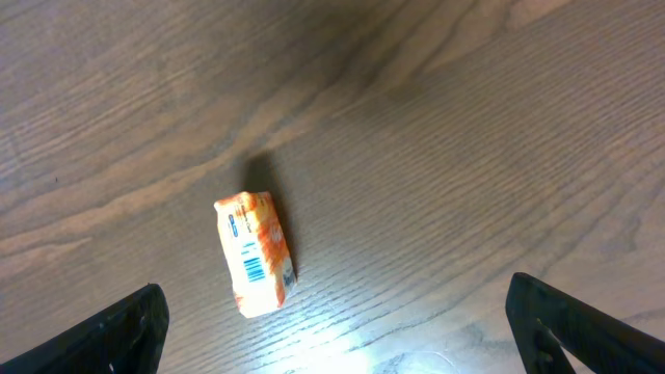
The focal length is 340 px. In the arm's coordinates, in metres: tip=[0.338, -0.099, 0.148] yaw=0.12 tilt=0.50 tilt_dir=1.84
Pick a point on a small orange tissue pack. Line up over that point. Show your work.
Small orange tissue pack: pixel (257, 255)
Going straight down, the gripper lands at: (347, 245)
Error right in the image: about -0.053 m
Error up in the image: about -0.001 m
Image right, in the arm's axes = (cos(yaw), sin(yaw)) = (cos(0.12), sin(0.12)) = (0.993, 0.120)
Image up, in the arm's axes = (-sin(yaw), cos(yaw)) = (-0.120, 0.993)
Move = error right * image right + error up * image up = -0.053 * (0.993, 0.120) + (-0.001) * (-0.120, 0.993) = (-0.053, -0.007) m
Target = tip + move = (0.338, -0.099) + (-0.053, -0.007) = (0.285, -0.106) m
Length of the move = sqrt((-0.053)^2 + (-0.007)^2) = 0.053 m
Already lined up (within 0.02 m)? 0.053 >= 0.02, so no
